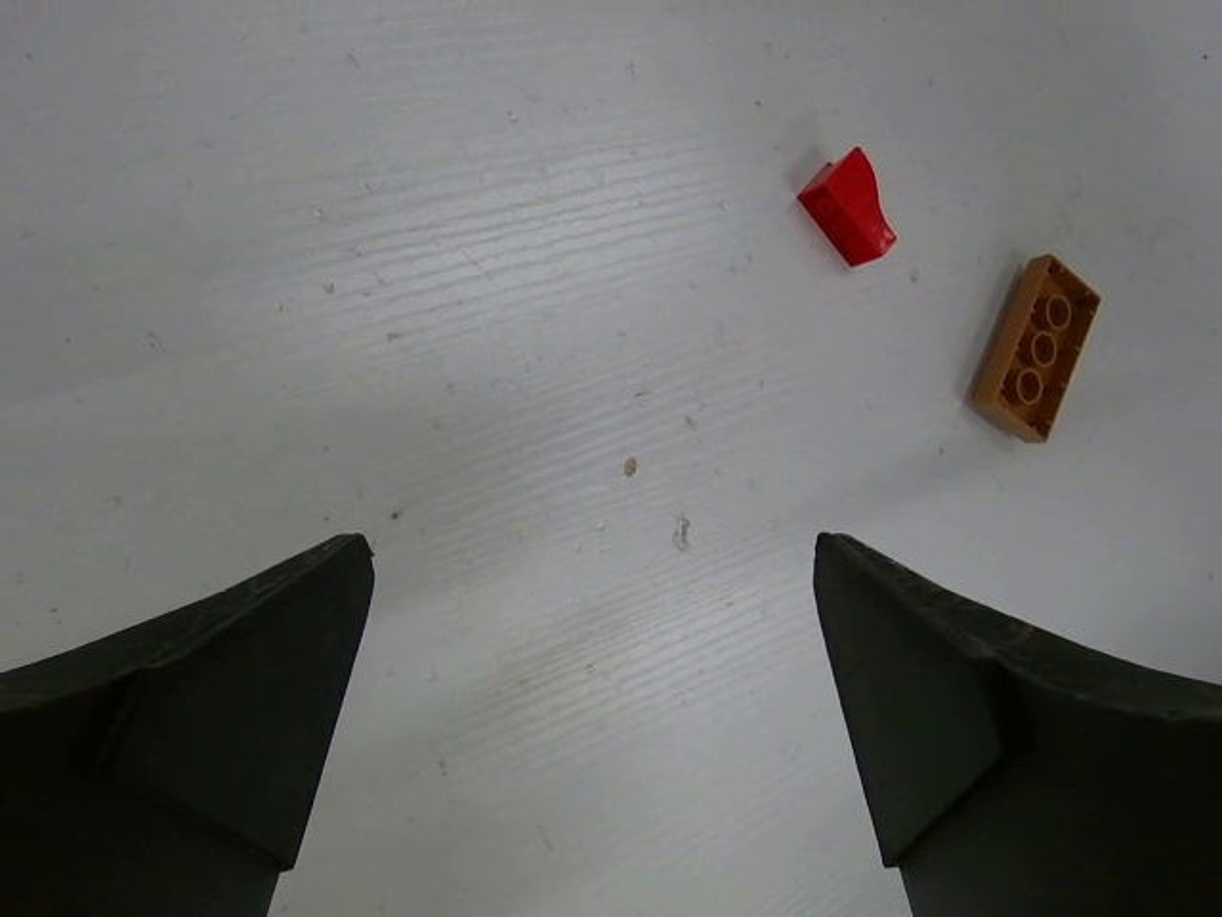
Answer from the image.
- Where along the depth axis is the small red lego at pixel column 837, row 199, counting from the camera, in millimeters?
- 238 millimeters
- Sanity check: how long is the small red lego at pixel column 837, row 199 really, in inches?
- 1.3 inches
